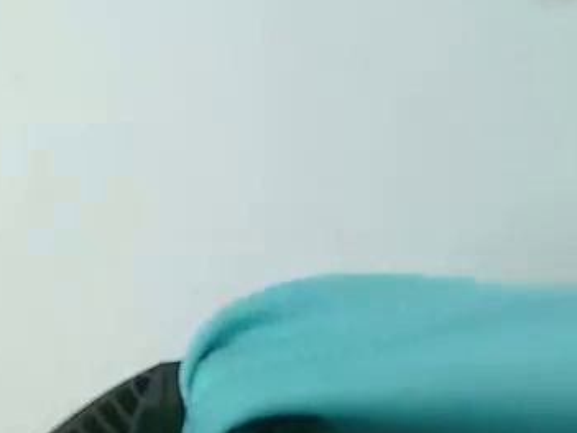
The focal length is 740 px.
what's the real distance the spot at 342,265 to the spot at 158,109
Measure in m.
Roughly 0.149 m
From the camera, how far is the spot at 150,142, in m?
Roughly 0.409 m
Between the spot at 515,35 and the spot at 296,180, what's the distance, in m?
Roughly 0.154 m
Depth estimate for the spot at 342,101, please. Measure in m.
Roughly 0.436 m
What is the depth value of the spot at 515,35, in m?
Roughly 0.455 m
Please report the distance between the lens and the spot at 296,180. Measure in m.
Roughly 0.441 m
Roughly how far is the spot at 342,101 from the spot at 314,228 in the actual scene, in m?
Roughly 0.078 m
